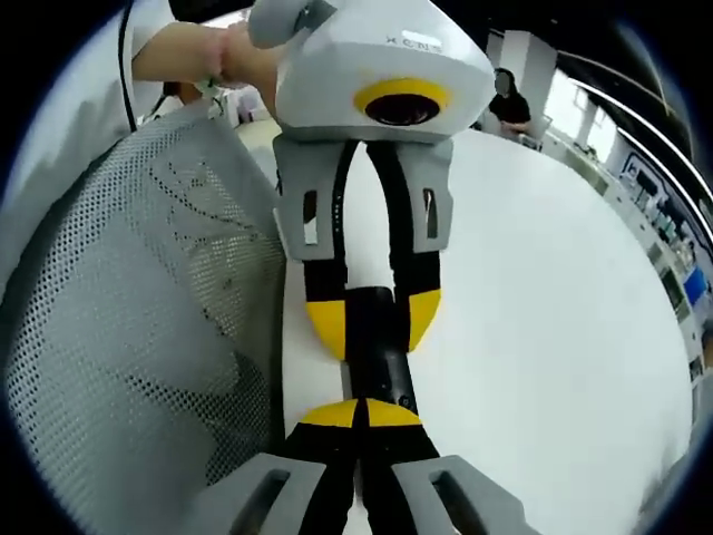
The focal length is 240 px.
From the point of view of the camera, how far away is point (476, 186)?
0.32m

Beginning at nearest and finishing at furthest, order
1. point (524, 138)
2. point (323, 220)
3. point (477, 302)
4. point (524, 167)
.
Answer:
point (323, 220)
point (477, 302)
point (524, 167)
point (524, 138)

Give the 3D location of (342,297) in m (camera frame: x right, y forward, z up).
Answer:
(-0.009, 0.132, -0.007)

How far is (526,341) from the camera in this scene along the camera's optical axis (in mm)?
166

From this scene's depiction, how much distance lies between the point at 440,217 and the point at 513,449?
0.17 m

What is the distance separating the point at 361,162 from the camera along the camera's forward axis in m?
0.33

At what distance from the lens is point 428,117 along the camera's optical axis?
0.06 m

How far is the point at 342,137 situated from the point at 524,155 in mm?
777

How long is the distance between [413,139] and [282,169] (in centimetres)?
6.4

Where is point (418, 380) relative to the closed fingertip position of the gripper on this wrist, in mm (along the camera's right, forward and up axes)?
(30, 21, -11)

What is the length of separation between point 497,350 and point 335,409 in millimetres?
140

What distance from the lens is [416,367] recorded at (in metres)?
0.15

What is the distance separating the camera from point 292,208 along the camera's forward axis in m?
0.11

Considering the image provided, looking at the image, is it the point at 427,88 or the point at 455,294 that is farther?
the point at 455,294

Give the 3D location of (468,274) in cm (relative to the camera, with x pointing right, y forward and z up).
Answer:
(10.5, 20.8, 0.9)

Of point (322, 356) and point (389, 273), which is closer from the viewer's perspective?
point (322, 356)

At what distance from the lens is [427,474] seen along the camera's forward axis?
0.05 meters

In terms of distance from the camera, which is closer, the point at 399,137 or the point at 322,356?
the point at 399,137

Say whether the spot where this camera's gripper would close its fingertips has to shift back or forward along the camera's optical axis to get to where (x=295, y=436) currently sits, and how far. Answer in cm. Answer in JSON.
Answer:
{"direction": "back", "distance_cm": 5.6}

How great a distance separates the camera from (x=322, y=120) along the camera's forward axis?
0.07 m

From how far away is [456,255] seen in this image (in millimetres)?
221

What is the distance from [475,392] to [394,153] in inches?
6.45

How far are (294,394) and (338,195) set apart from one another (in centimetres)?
12.4

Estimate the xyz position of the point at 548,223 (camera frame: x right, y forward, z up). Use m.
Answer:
(0.319, 0.288, 0.102)

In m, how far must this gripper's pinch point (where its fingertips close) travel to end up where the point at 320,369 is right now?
0.04

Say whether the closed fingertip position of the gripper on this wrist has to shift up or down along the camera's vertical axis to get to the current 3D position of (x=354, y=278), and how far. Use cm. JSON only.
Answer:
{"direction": "up", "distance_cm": 6.0}

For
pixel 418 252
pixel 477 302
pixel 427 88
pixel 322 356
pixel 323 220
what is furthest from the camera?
pixel 477 302
